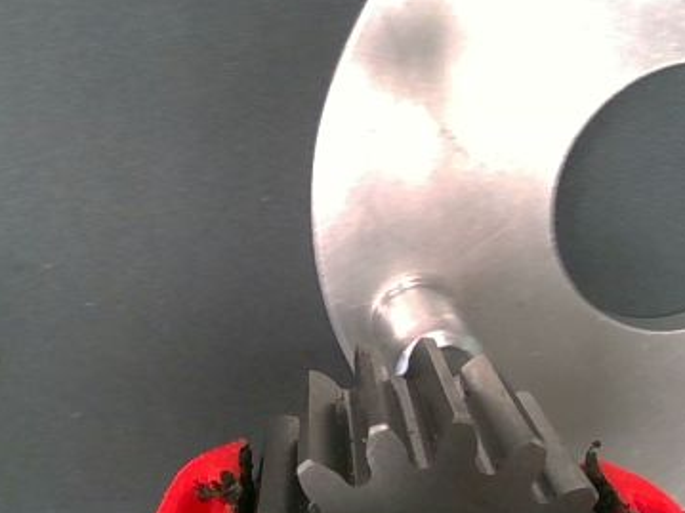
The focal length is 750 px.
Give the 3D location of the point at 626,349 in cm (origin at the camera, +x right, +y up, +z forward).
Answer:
(5.9, -1.9, 15.3)

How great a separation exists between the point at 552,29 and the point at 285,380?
0.279 feet

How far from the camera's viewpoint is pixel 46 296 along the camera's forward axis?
5.79 inches

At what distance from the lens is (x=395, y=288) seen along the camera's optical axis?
146mm

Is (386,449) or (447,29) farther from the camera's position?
(447,29)

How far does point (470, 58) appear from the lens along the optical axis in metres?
0.135

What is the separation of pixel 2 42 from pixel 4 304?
50 mm

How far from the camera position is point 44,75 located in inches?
5.35

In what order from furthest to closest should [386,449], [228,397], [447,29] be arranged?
1. [228,397]
2. [447,29]
3. [386,449]

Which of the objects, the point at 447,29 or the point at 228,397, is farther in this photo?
the point at 228,397

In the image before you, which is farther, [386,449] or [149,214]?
[149,214]

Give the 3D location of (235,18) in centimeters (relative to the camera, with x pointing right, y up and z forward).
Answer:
(-1.9, 4.2, 13.6)

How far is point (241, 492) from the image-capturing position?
0.081 metres

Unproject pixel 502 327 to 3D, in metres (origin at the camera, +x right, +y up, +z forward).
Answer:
(0.032, -0.014, 0.150)

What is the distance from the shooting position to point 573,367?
15.4 cm

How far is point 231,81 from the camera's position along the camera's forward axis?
13.8cm

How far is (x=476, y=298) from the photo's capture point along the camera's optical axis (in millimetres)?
148

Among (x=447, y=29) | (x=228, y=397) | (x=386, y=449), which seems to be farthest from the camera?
(x=228, y=397)

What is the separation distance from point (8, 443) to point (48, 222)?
0.050m

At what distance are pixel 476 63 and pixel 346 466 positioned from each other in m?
0.083

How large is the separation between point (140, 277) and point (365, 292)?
4.4 centimetres

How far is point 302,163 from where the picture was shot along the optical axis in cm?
14.3
